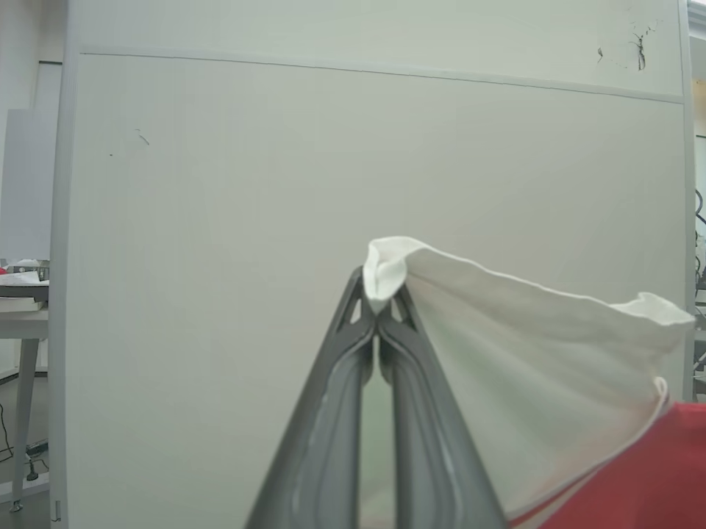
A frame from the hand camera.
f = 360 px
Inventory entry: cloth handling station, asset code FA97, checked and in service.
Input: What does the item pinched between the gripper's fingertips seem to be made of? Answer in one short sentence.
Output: It seems to be made of thin, soft fabric.
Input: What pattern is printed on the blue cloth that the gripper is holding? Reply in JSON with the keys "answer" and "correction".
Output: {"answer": null, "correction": "The cloth held by the gripper is white, not blue, and no printed pattern is visible on it."}
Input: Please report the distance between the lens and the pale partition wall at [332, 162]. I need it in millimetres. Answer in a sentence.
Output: The range from the camera to the pale partition wall at [332, 162] is 627 millimetres.
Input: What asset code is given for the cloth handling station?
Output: Asset code FA97
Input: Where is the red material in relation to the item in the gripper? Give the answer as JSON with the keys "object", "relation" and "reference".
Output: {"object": "red material", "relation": "next to", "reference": "lower right edge of the held cloth"}
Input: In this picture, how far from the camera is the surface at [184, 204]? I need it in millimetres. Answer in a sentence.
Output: In camera coordinates, the surface at [184, 204] has a depth of 613 millimetres.
